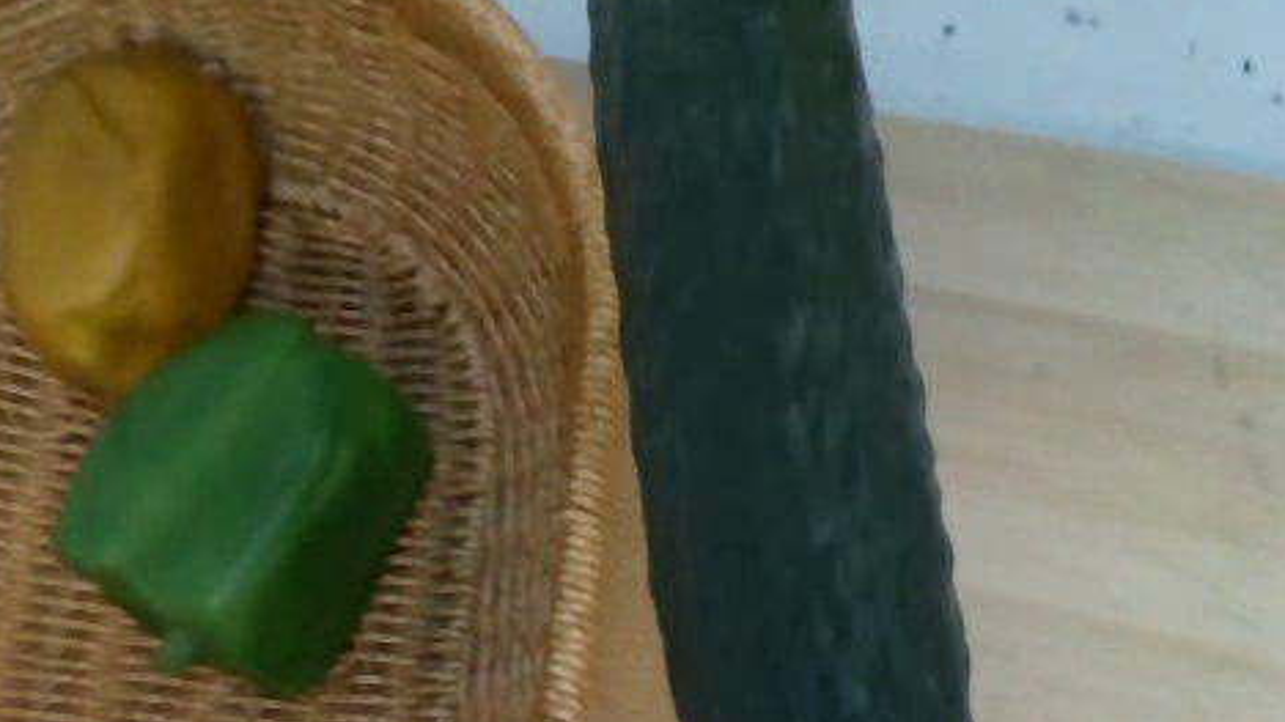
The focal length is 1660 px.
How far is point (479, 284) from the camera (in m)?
0.432
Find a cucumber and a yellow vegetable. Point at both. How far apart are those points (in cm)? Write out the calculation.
Cucumber: at (778, 473), depth ≈ 16.6 cm
Yellow vegetable: at (133, 215), depth ≈ 39.8 cm
Gap in the image plane ≈ 14.4 cm
Depth gap = 39.8 − 16.6 = 23.2 cm
Total distance = √(gap in the image plane² + depth gap²) = √(14.4² + 23.2²) = 27.3 cm
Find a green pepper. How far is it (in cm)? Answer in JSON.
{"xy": [248, 495], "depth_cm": 36.4}
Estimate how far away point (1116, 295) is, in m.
0.402
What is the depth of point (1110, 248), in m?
0.406
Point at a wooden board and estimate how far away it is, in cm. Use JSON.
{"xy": [1201, 525], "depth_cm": 38.1}
